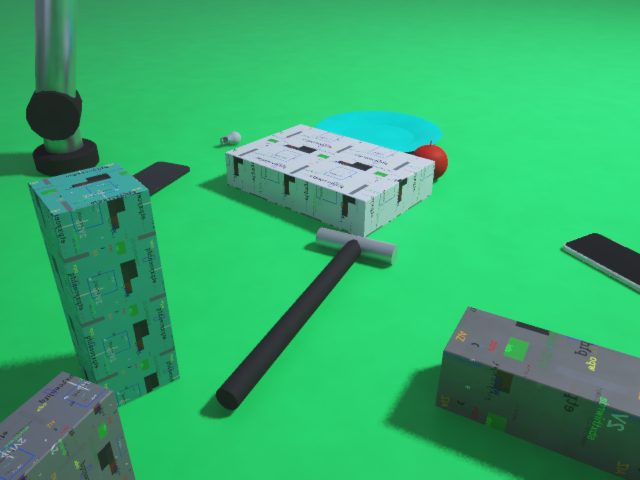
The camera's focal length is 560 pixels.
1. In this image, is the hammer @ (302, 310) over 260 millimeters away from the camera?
yes
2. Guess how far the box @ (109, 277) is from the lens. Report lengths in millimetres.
468 millimeters
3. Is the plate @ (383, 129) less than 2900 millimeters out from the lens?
yes
